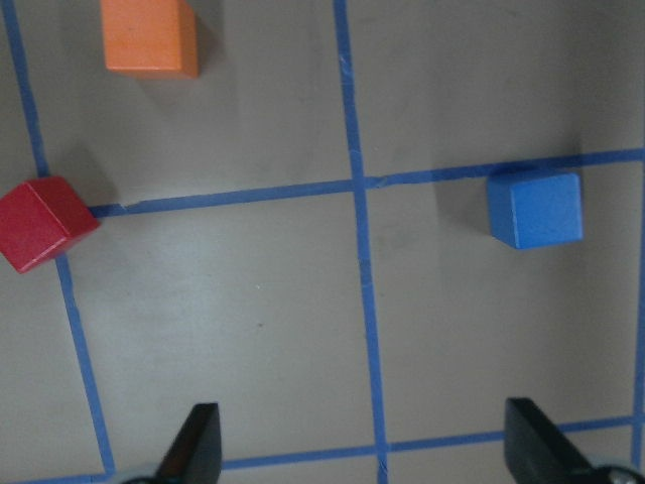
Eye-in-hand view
Query: Let's figure out how wide the blue block seen at (x=534, y=206) is. A rough figure will do.
Result: Best guess: 7 cm.
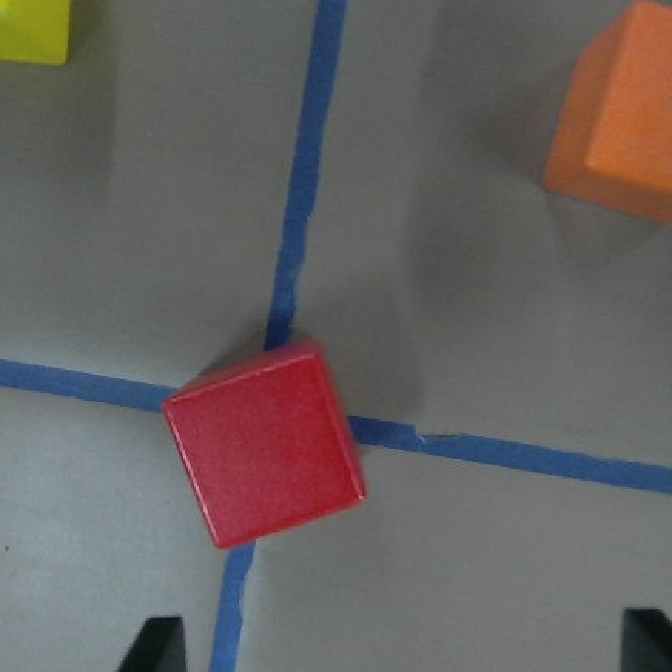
Query: Let's figure out how wide the red block is. A rough figure will do.
Result: Best guess: 5 cm.
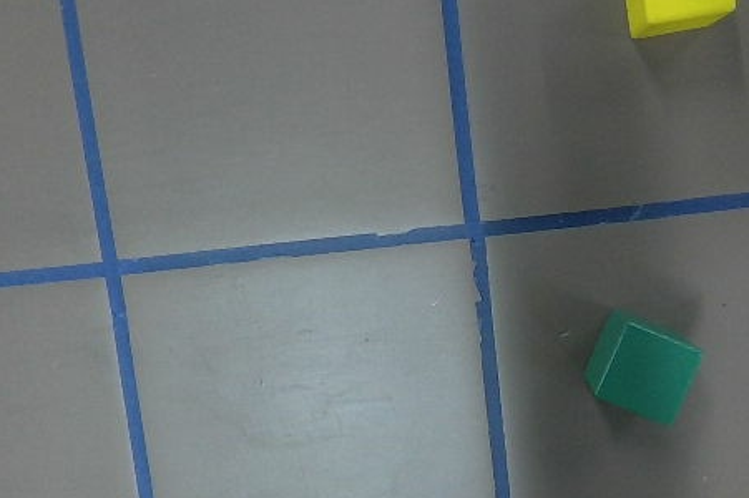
Query: Let's figure out how wide the green cube is. A rough figure will do.
Result: Best guess: 6 cm.
